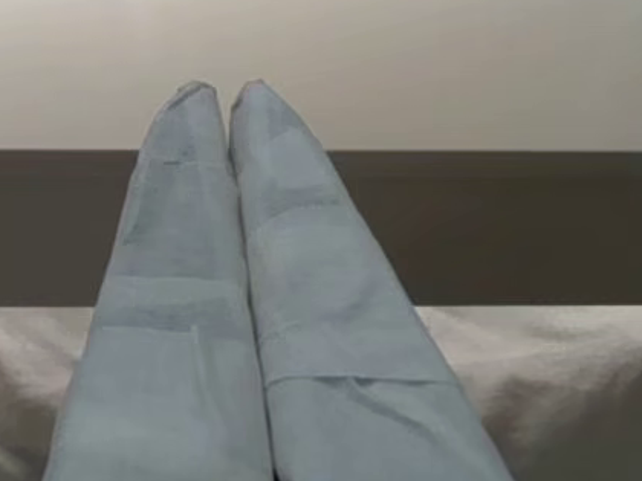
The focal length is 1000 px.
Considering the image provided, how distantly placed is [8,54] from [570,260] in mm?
292

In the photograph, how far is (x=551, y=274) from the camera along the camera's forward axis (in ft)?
1.68

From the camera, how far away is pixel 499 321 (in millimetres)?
807

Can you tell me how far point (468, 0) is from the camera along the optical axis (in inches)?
22.53

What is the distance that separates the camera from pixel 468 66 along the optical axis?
0.51m

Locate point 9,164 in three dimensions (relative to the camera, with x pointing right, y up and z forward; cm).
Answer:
(-13.7, 3.3, 42.2)

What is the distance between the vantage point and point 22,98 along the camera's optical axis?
450 millimetres

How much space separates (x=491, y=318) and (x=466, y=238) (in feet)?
1.09

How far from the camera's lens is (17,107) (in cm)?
44.3

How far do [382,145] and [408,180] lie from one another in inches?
0.82

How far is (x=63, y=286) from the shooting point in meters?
0.47

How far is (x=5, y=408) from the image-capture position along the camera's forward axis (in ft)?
2.37

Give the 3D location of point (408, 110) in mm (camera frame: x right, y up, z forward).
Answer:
(38, 61, 476)

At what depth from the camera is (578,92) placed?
50.4 centimetres

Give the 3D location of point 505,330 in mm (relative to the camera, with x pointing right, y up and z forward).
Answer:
(133, -67, 801)
